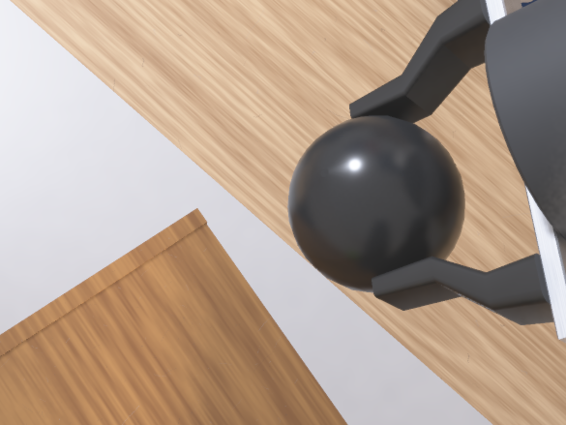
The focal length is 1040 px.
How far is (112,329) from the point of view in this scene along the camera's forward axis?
346mm

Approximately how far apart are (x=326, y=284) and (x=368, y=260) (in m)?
0.372

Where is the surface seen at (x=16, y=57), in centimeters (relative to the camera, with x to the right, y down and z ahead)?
(-17.9, -10.4, 70.2)

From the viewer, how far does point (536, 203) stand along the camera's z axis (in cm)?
27.4

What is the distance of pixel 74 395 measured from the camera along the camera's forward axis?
0.340 m

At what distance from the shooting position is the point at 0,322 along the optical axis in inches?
25.79

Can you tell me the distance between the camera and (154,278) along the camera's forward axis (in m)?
0.352

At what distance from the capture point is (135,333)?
347mm

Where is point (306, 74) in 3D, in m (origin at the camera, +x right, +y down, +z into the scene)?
(0.016, -0.096, 0.719)

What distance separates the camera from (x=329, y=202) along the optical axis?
30.8cm

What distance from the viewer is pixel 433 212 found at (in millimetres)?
307

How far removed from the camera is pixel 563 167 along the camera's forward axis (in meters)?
0.265

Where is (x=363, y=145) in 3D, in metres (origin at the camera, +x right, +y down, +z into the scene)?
(0.024, -0.020, 0.309)
